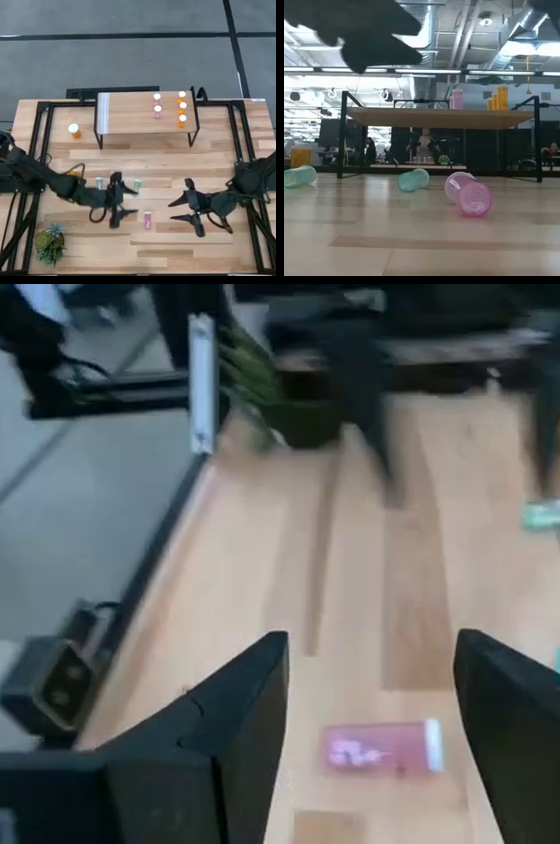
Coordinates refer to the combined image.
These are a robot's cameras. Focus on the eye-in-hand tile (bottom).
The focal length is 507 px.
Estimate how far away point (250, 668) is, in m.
0.09
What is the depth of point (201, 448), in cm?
55.0
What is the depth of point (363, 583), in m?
0.38
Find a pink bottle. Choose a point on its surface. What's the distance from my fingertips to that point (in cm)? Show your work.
Where the fingertips would meet: pixel (374, 653), depth ≈ 10.9 cm
Pink bottle: pixel (384, 748), depth ≈ 28.0 cm
Ahead = object depth - fingertip depth = 28.0 - 10.9 = 17.1 cm
Right of the fingertips ≈ 2.2 cm
Down from the fingertips ≈ 8.2 cm
Distance = sqrt(ahead^2 + right^2 + down^2) = sqrt(17.1^2 + 2.2^2 + 8.2^2) = 19.1 cm
